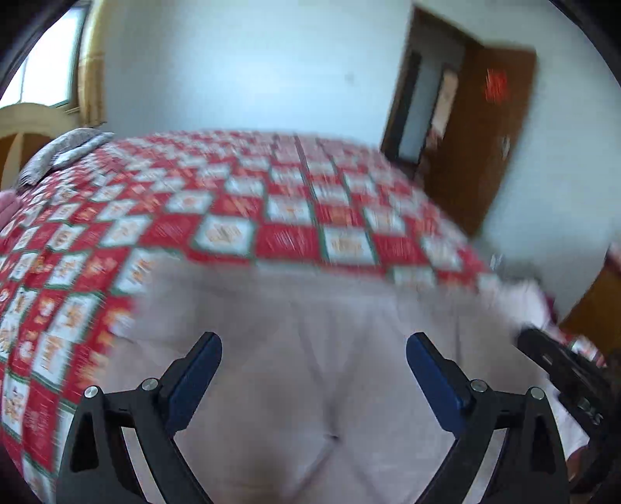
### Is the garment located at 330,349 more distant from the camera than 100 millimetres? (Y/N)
Y

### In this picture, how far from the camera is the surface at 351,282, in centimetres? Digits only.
29.8

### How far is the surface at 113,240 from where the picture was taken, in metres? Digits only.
0.299

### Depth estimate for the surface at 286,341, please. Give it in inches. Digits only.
8.7

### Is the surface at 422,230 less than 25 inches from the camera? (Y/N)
Y

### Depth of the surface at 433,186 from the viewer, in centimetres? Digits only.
240.3

